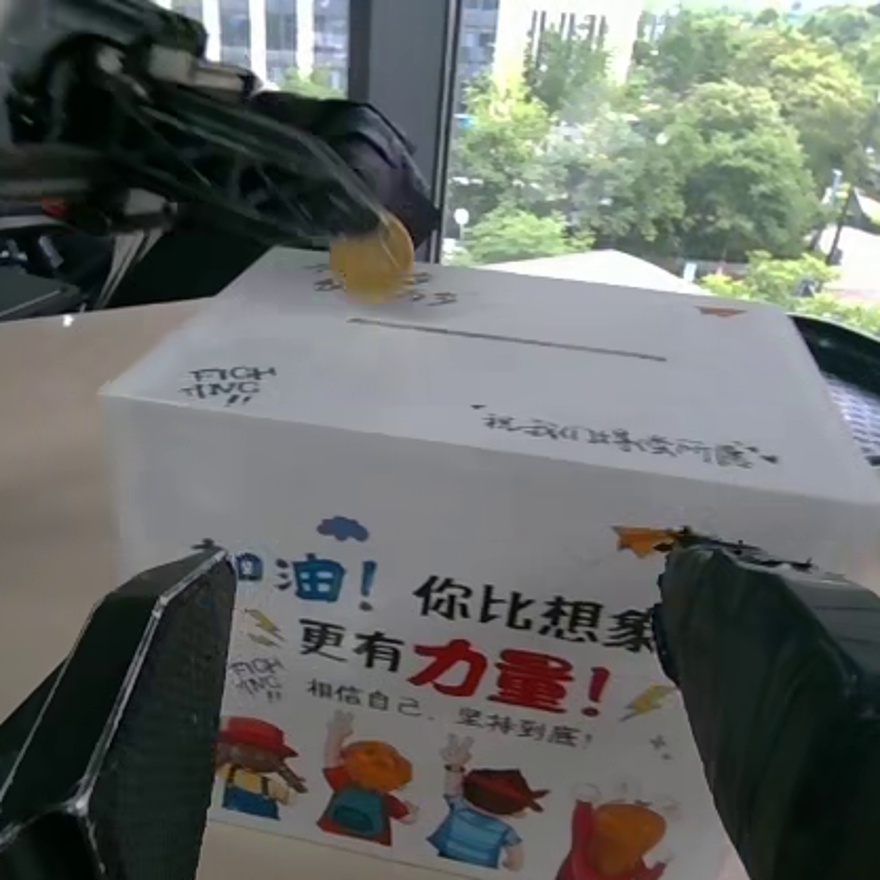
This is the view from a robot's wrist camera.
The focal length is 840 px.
the coin span across (millimeters)	24
the coin depth (from camera) (millimeters)	236
